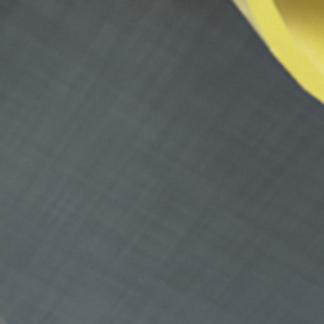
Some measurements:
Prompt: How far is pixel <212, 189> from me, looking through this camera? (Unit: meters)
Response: Around 0.215 m.

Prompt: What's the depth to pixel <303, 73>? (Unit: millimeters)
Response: Pixel <303, 73> sits about 121 mm away.

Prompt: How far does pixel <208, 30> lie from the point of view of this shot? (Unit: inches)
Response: Close to 7.8 in.

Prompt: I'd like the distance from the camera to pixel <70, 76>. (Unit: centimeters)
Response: It's about 19.2 cm away.

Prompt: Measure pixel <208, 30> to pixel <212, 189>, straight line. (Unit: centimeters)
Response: I get 4.3 cm.

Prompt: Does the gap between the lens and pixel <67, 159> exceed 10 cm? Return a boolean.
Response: True

